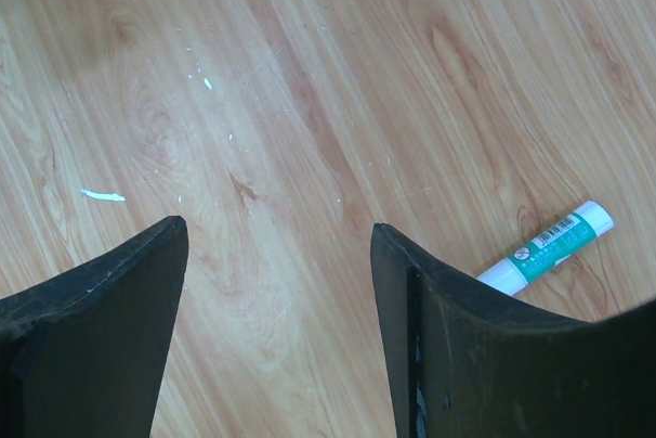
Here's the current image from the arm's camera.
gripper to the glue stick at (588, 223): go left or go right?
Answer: Right.
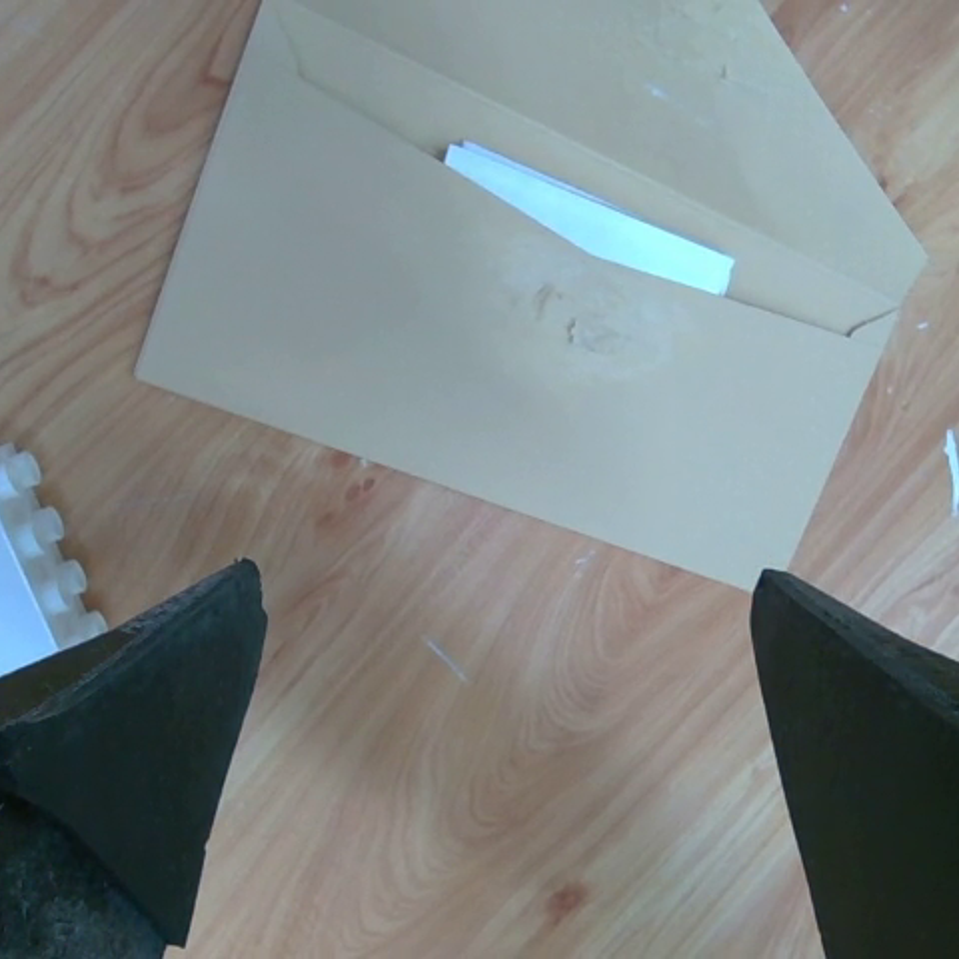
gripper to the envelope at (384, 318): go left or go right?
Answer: Left.
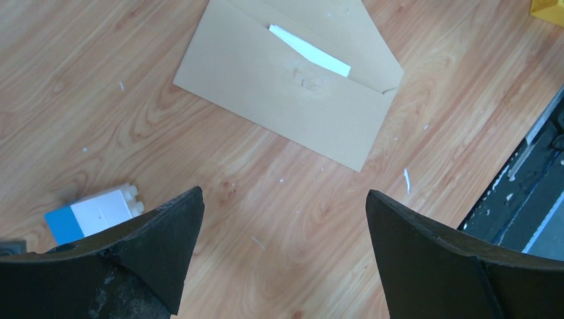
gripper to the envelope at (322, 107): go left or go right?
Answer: Right.
